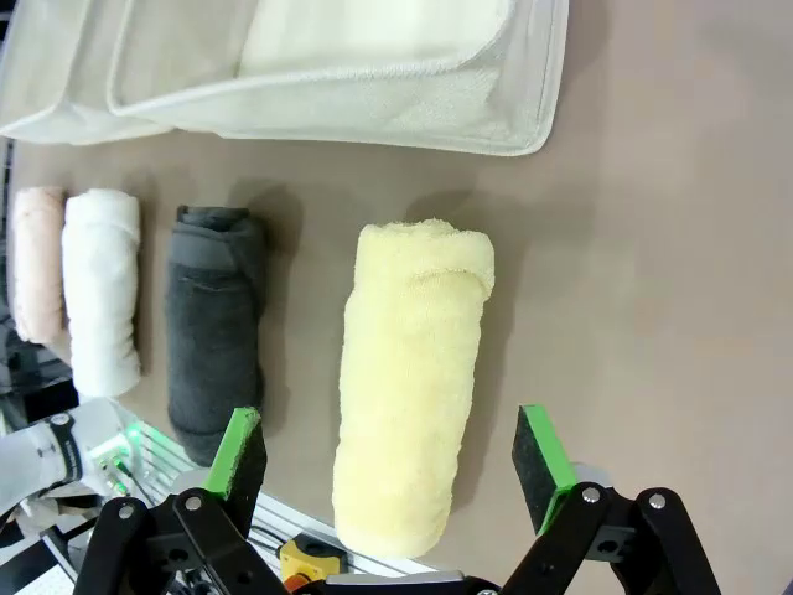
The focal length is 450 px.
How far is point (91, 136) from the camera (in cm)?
37.9
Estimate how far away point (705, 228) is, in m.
0.218
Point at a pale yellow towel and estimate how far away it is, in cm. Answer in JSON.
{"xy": [409, 360], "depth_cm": 23.1}
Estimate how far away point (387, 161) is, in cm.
29.6
